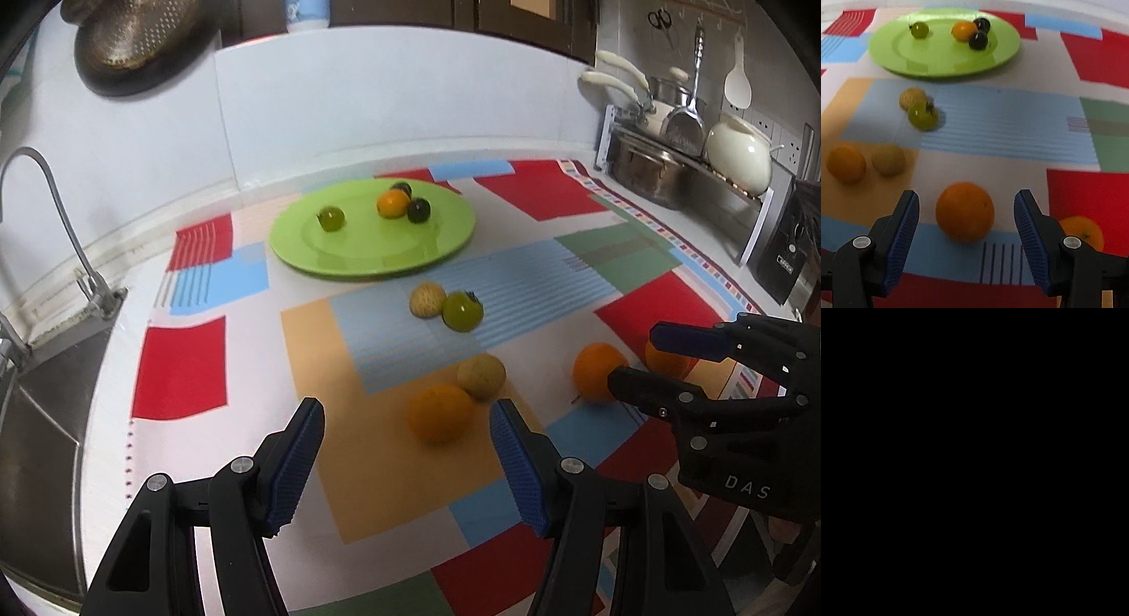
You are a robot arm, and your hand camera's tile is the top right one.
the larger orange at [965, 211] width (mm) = 38
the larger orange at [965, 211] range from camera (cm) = 14.0
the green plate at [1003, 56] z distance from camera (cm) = 29.7
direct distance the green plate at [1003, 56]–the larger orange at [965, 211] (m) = 0.216
